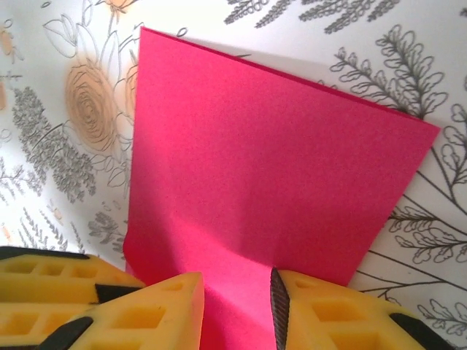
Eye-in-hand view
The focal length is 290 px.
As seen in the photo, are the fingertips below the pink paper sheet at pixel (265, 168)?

Yes.

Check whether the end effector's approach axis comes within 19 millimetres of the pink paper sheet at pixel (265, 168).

no

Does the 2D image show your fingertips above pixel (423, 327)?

Yes.

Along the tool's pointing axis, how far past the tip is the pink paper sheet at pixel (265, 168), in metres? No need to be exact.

Estimated 0.01 metres.

